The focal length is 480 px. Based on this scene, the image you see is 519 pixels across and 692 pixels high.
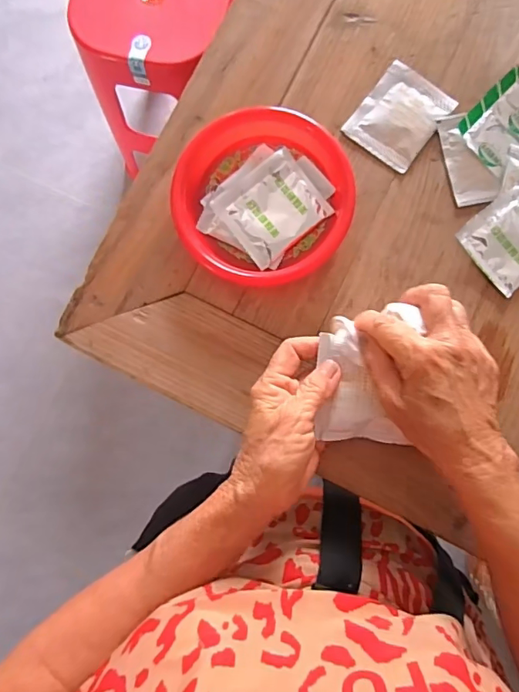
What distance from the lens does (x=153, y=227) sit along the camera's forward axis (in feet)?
1.334

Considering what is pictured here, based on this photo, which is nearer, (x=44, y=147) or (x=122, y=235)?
(x=122, y=235)

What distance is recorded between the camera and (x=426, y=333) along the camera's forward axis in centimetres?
32.5

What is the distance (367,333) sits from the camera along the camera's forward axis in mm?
341

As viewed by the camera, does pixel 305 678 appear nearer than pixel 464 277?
Yes

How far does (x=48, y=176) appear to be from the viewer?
4.267 ft

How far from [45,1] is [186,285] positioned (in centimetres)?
143.8

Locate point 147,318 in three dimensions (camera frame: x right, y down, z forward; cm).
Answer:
(-9.1, -2.4, 40.4)

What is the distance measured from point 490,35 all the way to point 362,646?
467mm

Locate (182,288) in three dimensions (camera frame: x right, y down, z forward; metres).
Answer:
(-0.063, -0.049, 0.404)

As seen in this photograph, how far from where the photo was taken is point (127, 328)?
40.3cm

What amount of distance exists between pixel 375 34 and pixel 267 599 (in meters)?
0.441

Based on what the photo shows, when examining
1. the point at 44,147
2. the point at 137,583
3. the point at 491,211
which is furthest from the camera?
the point at 44,147

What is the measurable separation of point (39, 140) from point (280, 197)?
1.190m

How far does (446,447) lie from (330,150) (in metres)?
0.243

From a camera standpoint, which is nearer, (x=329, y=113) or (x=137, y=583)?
(x=137, y=583)

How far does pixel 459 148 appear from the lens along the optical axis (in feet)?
1.233

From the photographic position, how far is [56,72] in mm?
1330

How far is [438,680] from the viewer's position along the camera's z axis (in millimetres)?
242

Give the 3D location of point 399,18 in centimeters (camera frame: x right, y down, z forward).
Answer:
(12.2, -28.6, 39.1)

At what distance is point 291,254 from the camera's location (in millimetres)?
391

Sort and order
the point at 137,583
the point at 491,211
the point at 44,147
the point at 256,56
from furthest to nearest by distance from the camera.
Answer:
1. the point at 44,147
2. the point at 256,56
3. the point at 491,211
4. the point at 137,583

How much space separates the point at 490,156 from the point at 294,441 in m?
0.276
